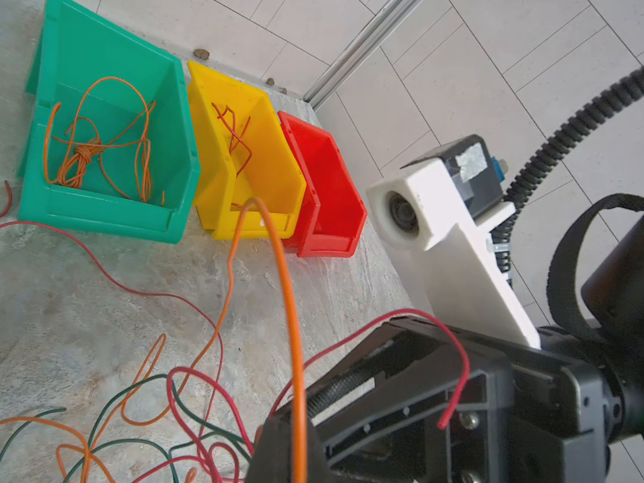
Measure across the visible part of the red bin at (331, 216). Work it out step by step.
Actual span ≈ 18.2 cm
Opposite edges: (321, 128), (326, 256)
Apparent span = √((326 - 321)² + (256 - 128)²) = 128 px
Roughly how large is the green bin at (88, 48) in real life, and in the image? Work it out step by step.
Actual span ≈ 18.1 cm
Opposite edges: (98, 232), (126, 31)
Apparent span = √((126 - 98)² + (232 - 31)²) = 203 px
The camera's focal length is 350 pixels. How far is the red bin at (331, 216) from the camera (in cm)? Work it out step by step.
Depth = focal length · actual span / apparent span = 350 · 18.2 / 128 = 49.8 cm
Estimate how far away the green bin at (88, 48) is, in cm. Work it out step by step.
Depth = focal length · actual span / apparent span = 350 · 18.1 / 203 = 31.2 cm
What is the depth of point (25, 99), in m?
0.311
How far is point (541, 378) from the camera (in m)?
0.121
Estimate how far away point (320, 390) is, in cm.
14.0
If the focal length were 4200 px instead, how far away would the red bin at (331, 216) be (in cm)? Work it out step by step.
Depth = focal length · actual span / apparent span = 4200 · 18.2 / 128 = 597.2 cm
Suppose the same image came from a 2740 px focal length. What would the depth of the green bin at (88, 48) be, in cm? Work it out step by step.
Depth = focal length · actual span / apparent span = 2740 · 18.1 / 203 = 244.3 cm
